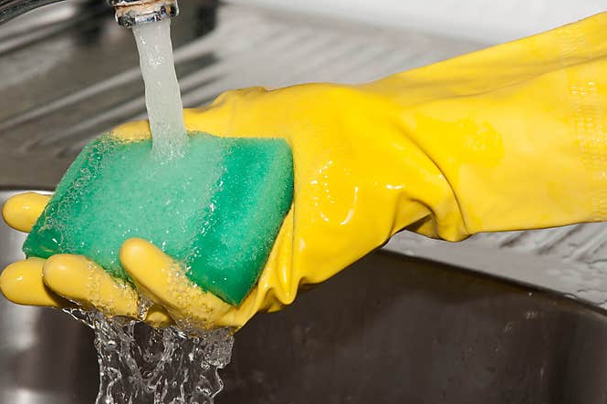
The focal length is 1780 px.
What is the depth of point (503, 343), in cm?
98.4
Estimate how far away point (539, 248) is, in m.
1.034
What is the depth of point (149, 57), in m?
0.801
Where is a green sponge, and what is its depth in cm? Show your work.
Position in the image: (173, 207)
Edges: (44, 211), (290, 203)
Apparent span = sqrt((290 - 44)^2 + (211 - 203)^2) = 246 px
Physical span ≈ 11.5 cm
Depth = focal length * physical span / apparent span = 1780 * 11.5 / 246 = 83.2 cm
